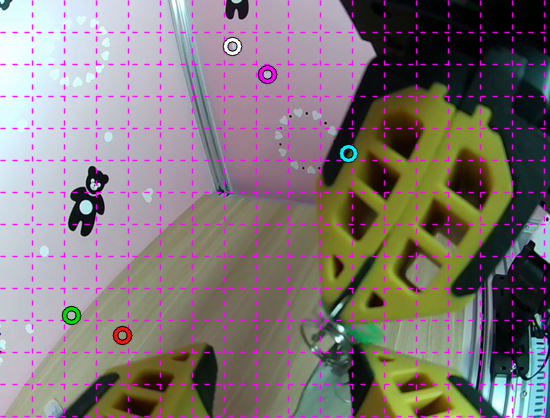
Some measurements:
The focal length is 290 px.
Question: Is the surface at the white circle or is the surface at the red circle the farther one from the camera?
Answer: The surface at the white circle

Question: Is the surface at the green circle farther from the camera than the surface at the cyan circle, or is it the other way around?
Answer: The surface at the green circle

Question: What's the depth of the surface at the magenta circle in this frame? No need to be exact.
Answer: 64cm

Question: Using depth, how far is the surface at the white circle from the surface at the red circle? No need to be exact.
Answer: 70cm

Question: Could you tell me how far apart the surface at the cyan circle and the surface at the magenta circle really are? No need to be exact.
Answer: 65cm

